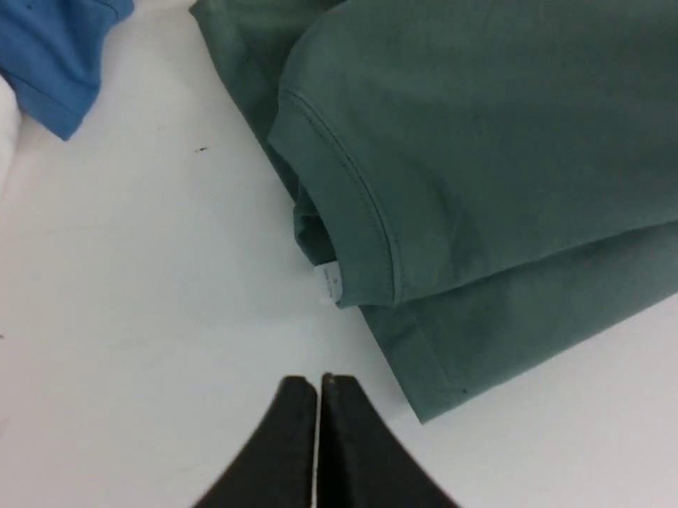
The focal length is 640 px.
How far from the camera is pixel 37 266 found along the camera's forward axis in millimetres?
324

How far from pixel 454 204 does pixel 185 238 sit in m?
0.135

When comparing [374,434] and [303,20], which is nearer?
[374,434]

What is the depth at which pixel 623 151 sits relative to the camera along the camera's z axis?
28.7cm

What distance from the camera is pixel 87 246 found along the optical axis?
1.061 ft

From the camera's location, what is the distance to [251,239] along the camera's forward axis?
324 mm

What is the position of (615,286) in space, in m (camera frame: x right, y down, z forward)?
(0.125, 0.015, 0.298)

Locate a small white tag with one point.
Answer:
(330,281)

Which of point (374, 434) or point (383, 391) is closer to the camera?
point (374, 434)

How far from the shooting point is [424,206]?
290mm

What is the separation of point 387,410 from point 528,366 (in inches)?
2.86

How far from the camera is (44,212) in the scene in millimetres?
323

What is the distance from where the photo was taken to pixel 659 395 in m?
0.328

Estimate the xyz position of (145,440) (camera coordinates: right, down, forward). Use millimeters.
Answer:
(-100, 97, 324)

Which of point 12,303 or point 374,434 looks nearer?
point 374,434

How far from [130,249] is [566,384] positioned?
0.759 ft

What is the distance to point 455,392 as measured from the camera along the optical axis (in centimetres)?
30.6

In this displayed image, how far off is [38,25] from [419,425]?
10.50 inches
